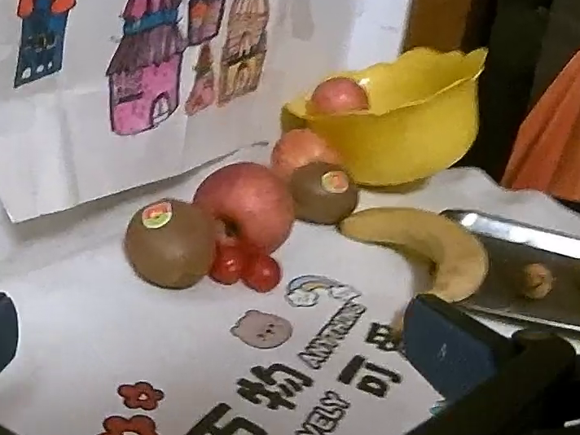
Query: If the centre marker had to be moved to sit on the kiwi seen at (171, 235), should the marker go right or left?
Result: Left.
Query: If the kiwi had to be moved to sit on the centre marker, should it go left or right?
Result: Right.
